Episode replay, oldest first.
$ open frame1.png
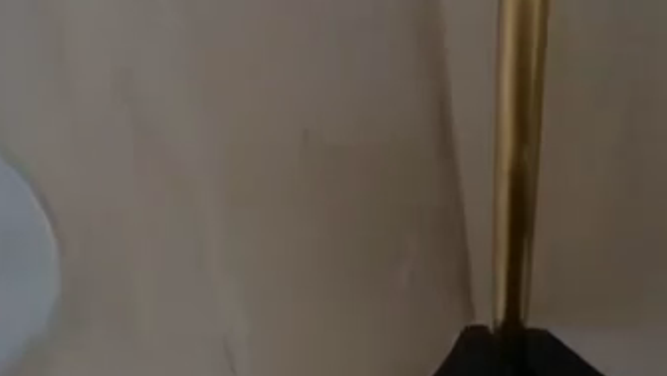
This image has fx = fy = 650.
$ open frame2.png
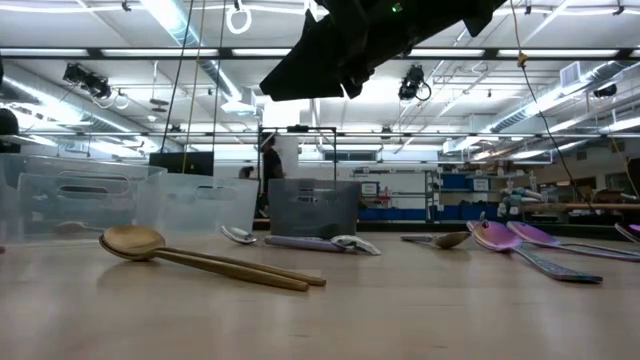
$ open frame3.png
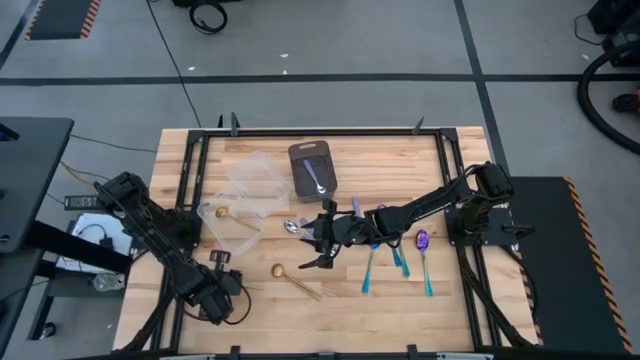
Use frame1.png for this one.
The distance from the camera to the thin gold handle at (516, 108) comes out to 109 millimeters.
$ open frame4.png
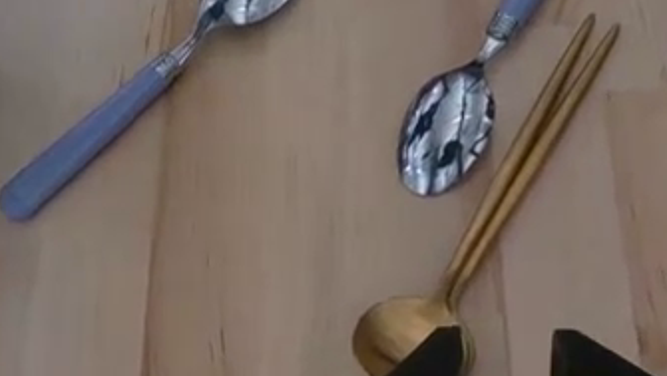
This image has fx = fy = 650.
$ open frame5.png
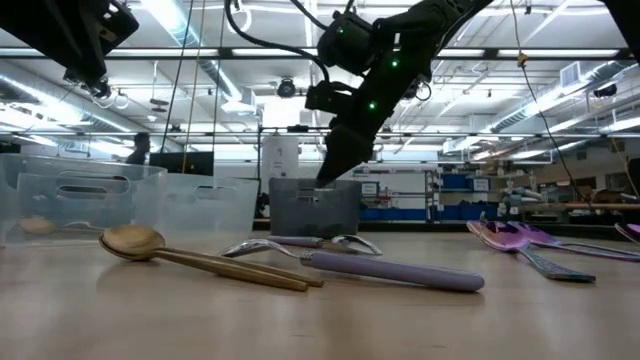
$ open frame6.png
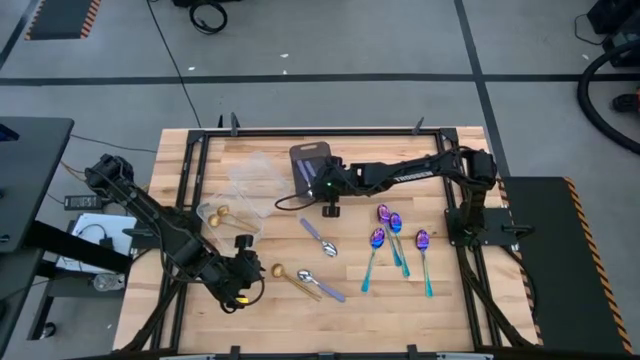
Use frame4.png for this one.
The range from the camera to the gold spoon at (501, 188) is 244 millimeters.
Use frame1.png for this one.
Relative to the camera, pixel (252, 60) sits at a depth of 122 millimeters.
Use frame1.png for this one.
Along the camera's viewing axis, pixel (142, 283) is 138 millimeters out.
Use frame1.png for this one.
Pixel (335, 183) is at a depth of 122 millimeters.
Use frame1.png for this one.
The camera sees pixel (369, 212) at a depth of 121 millimeters.
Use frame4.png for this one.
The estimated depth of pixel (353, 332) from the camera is 240 millimeters.
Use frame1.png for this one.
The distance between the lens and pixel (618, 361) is 113 millimeters.
